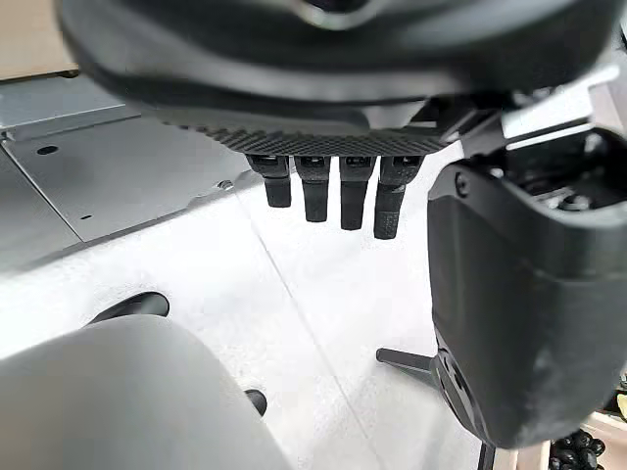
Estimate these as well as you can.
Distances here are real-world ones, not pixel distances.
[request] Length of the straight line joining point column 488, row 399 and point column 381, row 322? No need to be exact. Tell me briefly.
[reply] Estimated: 0.67 meters.
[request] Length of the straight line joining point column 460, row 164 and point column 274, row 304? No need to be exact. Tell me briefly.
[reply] Estimated: 0.61 meters.
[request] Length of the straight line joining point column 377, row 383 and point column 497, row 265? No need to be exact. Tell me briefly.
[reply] Estimated: 0.75 meters.
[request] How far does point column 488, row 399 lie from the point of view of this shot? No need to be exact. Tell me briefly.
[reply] Estimated at 0.09 meters.
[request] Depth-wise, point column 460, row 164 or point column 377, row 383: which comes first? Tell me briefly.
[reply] The closer one is point column 460, row 164.
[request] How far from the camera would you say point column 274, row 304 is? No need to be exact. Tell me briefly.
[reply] It's roughly 0.64 meters from the lens.
